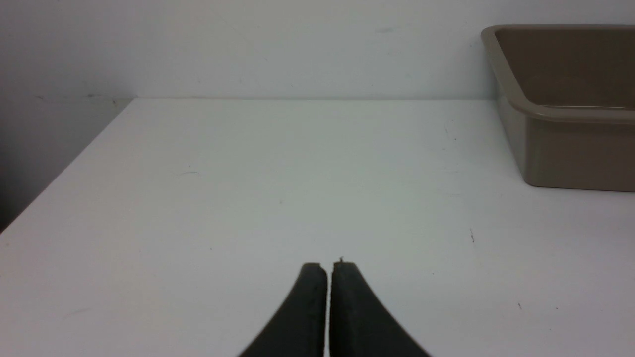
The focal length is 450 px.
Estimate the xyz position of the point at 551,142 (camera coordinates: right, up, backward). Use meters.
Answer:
(0.188, 0.034, -0.366)

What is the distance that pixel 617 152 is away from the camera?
36.7 cm

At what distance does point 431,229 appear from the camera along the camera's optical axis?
37.9cm

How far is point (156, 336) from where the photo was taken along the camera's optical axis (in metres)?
0.30

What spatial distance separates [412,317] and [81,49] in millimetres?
513

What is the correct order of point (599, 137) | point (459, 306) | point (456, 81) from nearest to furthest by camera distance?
point (459, 306) < point (599, 137) < point (456, 81)

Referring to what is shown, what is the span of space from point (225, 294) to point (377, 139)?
0.25m

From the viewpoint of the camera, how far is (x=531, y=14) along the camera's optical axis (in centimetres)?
50.4

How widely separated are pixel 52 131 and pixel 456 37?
563 millimetres

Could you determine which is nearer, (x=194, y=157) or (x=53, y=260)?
(x=53, y=260)

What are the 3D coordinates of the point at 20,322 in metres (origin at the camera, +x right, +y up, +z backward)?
(-0.209, -0.097, -0.313)

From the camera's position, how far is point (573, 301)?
315mm

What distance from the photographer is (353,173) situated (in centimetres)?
44.8

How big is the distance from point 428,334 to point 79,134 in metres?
0.57

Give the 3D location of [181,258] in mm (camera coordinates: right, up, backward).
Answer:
(-111, -59, -360)

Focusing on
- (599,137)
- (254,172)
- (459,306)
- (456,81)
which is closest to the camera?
(459,306)

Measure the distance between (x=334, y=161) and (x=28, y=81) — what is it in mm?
436

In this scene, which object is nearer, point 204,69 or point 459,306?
point 459,306

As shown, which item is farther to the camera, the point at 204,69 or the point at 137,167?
the point at 204,69

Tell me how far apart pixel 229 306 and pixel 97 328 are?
3.51 inches

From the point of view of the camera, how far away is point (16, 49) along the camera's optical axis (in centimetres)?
56.7

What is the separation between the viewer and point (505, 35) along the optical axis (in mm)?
495

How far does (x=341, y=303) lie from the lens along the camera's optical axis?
93 millimetres
